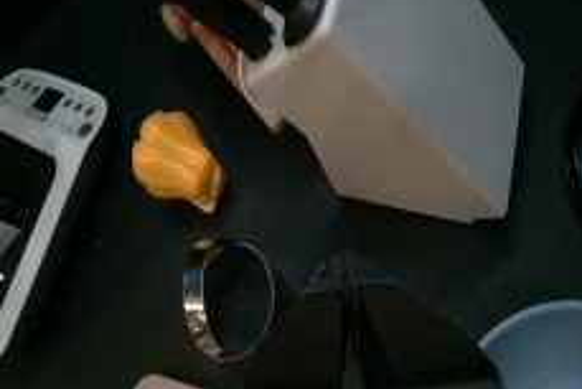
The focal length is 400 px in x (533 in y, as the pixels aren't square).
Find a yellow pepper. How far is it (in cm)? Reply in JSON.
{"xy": [171, 158], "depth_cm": 27.8}
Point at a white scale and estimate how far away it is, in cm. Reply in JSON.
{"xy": [52, 125], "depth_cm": 33.6}
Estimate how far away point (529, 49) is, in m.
0.256
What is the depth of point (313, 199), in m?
0.274
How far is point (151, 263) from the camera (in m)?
0.302
